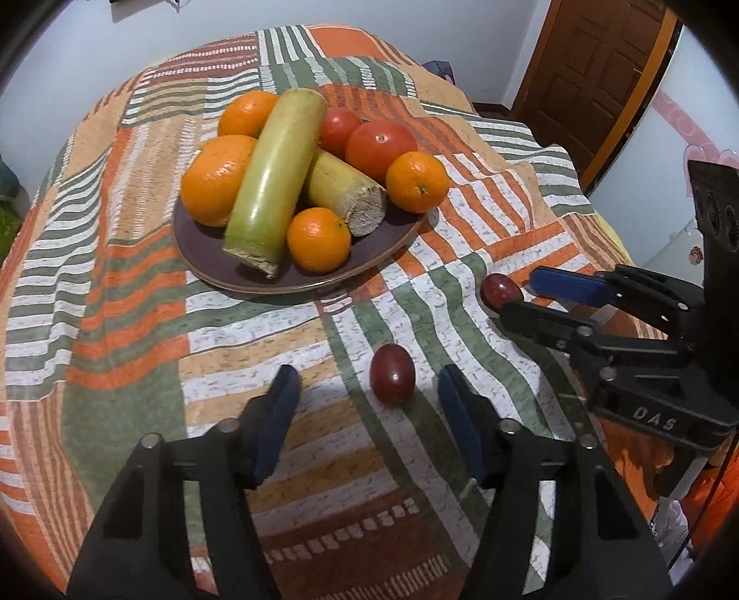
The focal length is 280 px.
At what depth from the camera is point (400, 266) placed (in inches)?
6.48

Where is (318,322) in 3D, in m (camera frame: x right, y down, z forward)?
(-0.028, 0.013, 0.150)

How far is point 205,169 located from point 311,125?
0.069m

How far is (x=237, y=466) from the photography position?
60 millimetres

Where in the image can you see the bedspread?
(116,323)

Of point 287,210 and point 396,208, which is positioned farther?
point 396,208

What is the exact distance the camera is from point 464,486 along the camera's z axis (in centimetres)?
10.2

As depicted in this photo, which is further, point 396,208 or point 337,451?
point 396,208

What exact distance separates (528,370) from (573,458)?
0.257 feet

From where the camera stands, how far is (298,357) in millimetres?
138

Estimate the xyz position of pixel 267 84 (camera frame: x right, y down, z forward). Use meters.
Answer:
(-0.138, -0.285, 0.280)

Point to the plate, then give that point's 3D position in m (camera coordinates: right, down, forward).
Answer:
[324,279], at (-0.024, -0.009, 0.144)

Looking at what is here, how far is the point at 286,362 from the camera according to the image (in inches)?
5.36

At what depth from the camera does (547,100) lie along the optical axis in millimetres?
1278

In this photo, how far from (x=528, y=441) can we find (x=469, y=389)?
34 mm

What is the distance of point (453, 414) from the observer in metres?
0.098

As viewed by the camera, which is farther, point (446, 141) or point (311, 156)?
point (446, 141)

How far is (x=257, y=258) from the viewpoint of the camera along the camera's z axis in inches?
5.05
